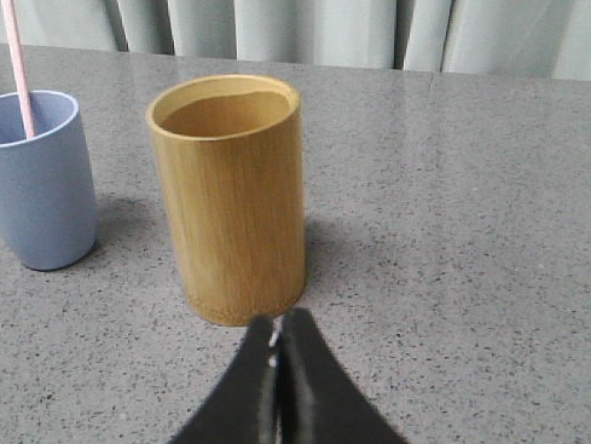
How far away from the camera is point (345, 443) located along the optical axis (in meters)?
0.072

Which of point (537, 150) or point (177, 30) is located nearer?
point (537, 150)

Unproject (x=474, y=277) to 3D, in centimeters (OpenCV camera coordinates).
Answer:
(11.5, 3.5, 38.9)

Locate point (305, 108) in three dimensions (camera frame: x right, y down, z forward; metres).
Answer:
(0.010, -0.115, 0.599)

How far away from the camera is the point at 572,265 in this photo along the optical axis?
39.5cm

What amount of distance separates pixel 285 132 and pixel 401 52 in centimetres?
42.1

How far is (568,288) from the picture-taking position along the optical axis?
379 mm

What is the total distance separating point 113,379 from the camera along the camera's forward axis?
0.332 metres

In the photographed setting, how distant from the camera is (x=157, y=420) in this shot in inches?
12.21

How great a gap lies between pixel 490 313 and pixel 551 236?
0.095 metres

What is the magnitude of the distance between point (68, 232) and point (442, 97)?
15.39 inches

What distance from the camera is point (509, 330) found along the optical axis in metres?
0.352

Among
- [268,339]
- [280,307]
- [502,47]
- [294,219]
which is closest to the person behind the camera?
[268,339]

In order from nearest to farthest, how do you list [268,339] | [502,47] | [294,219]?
[268,339], [294,219], [502,47]

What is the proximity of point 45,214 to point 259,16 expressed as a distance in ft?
1.331

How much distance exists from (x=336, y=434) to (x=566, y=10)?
0.662 metres

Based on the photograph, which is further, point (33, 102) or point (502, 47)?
point (502, 47)

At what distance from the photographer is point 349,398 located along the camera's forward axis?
8.2cm

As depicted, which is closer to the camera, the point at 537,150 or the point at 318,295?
the point at 318,295

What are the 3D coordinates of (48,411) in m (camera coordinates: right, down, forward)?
(-0.129, 0.099, 0.316)

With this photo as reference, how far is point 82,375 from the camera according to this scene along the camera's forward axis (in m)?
0.335

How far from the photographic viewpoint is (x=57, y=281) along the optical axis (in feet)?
1.307

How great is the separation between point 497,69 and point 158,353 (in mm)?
493
